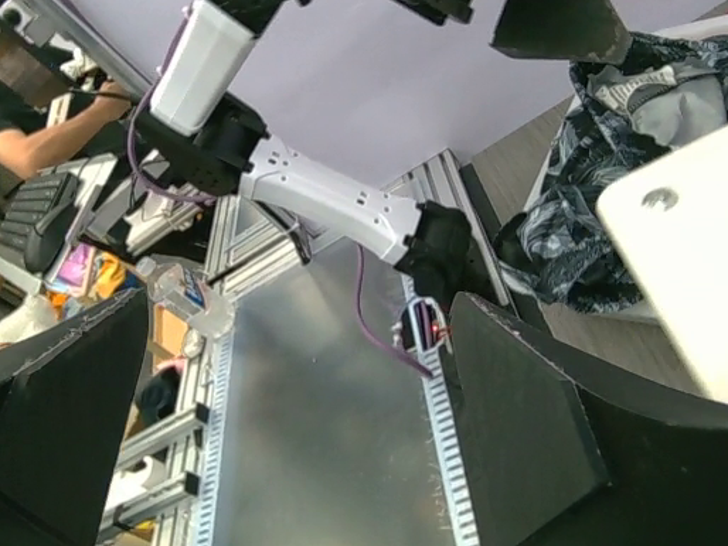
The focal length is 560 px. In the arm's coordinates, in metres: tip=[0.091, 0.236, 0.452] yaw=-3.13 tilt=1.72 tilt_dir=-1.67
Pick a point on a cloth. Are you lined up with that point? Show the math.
Cloth: at (555, 251)
Spot straight below the gripper: below the image
Offset right in the image ≈ 0.041 m
Offset up in the image ≈ 0.238 m
Image right, in the arm's axes = (cos(yaw), sin(yaw)) = (cos(-3.13), sin(-3.13)) = (-1.000, -0.012)
Image up, in the arm's axes = (-sin(yaw), cos(yaw)) = (0.012, -1.000)
Move = offset right · image right + offset up · image up = 0.041 · (-1.000, -0.012) + 0.238 · (0.012, -1.000) = (-0.038, -0.238) m
Goal = tip + move = (0.091, 0.236) + (-0.038, -0.238) = (0.053, -0.002) m
Length of the move = √((-0.038)² + (-0.238)²) = 0.241 m
Lined up (within 0.02 m)? 0.241 ≥ 0.02, so no
